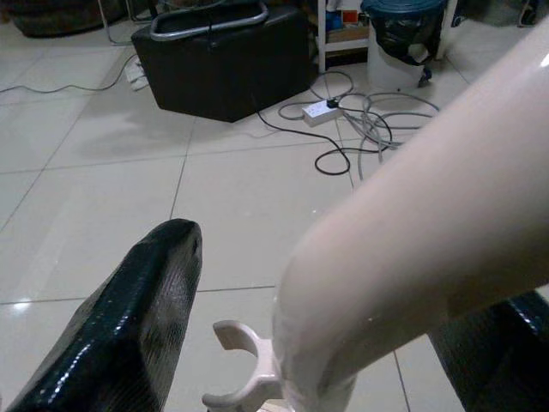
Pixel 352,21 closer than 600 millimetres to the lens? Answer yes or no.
no
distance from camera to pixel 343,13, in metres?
approximately 1.425 metres
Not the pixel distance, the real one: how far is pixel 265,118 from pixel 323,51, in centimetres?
approximately 39.8 centimetres
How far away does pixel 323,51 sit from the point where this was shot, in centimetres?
approximately 141.9 centimetres
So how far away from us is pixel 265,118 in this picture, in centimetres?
approximately 130.4 centimetres
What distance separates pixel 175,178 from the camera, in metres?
approximately 1.132 metres
